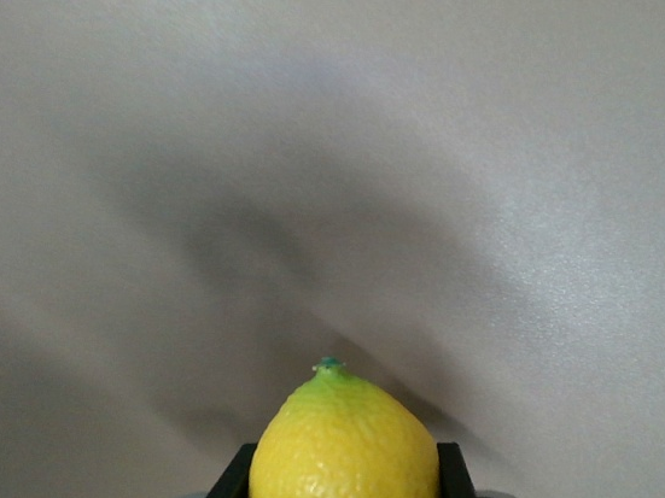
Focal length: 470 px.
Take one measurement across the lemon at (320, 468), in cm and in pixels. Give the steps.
Physical size ≈ 5.4 cm
Opposite edges: (250, 468), (437, 468)
Size in the image = 437 - 250 = 187 px
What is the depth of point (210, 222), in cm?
17.5
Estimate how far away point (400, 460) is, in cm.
12.7
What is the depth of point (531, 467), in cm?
17.7
